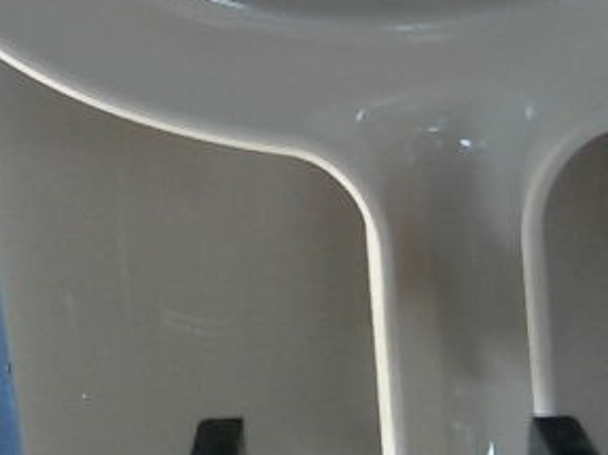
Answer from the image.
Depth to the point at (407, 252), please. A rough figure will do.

Depth: 19 centimetres.

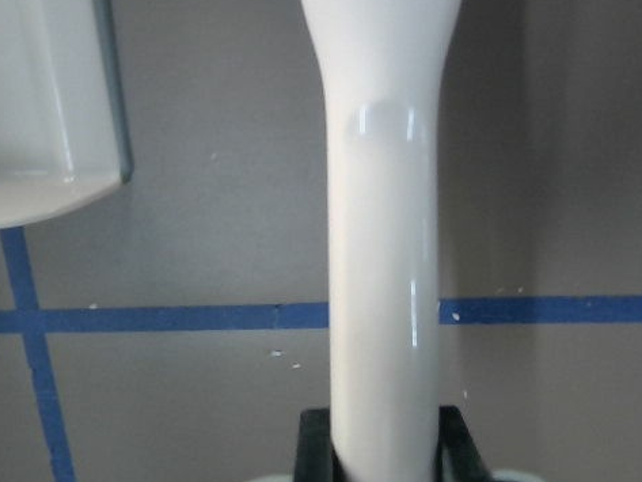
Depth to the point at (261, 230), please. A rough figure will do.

Depth: 22 centimetres.

